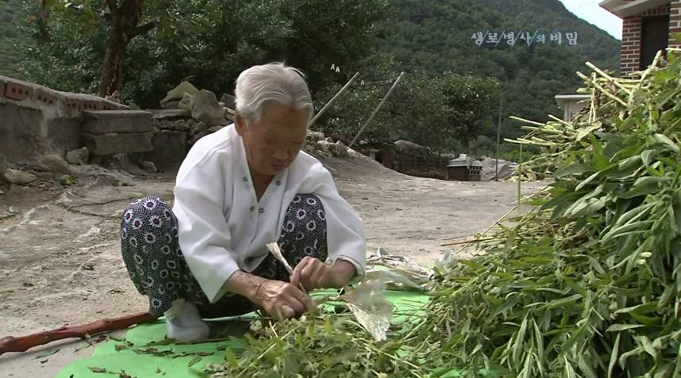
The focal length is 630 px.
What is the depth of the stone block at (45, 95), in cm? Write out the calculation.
Opposite edges: (34, 90), (55, 101)
Actual span ≈ 20.2 cm
Apparent span = √((55 − 34)² + (101 − 90)²) = 24 px
Depth = focal length × actual span ÷ apparent span = 630 × 20.2 ÷ 24 = 530.2 cm
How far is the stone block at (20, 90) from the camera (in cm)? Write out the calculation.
Opposite edges: (4, 83), (32, 90)
Actual span ≈ 23.2 cm
Apparent span = √((32 − 4)² + (90 − 83)²) = 29 px
Depth = focal length × actual span ÷ apparent span = 630 × 23.2 ÷ 29 = 504.0 cm
